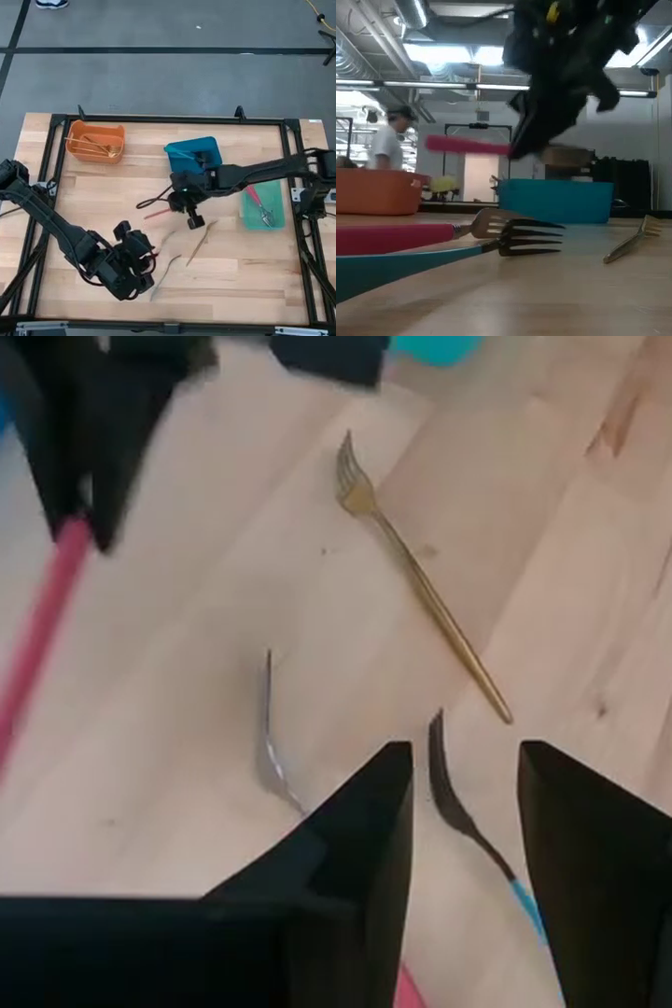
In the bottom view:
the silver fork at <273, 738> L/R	left
